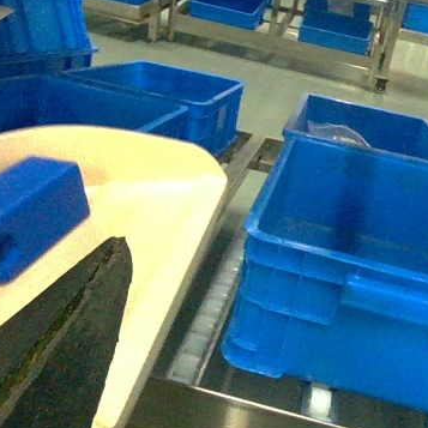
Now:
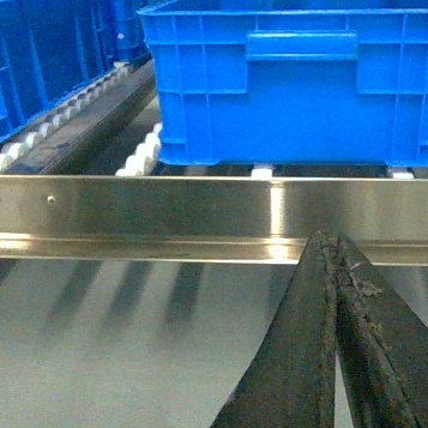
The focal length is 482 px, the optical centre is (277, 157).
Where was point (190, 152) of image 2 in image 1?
[257, 360]
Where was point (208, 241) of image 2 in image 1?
out of view
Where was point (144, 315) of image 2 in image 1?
out of view
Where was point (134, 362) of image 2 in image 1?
out of view
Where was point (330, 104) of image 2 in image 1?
[406, 354]
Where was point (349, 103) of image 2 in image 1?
[425, 358]
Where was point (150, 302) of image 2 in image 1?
out of view
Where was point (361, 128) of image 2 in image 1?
out of view
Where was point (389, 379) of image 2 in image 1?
on the gripper
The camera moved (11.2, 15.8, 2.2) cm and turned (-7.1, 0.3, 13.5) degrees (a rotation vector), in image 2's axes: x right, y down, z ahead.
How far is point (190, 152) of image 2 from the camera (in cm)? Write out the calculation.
In image 1: (257, 360)
Lens distortion: small
Without the rotation = (257, 360) rotated by (7.1, -0.3, -13.5) degrees = (294, 293)
Shift in y = 293 − 152 = 141 px
Pixels from centre = 293 − 157 = 136 px
Depth = (focal length × move down − pixels from centre × move ahead) ÷ shift = (482 × 15.8 − 136 × 2.2) ÷ 141 = (7615.6 − 299.2) ÷ 141 = 7316.4 ÷ 141 = 51.9 cm
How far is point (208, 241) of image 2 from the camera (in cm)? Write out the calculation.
In image 1: out of view, so can't triangulate
Estimated depth ≈ 48.6 cm
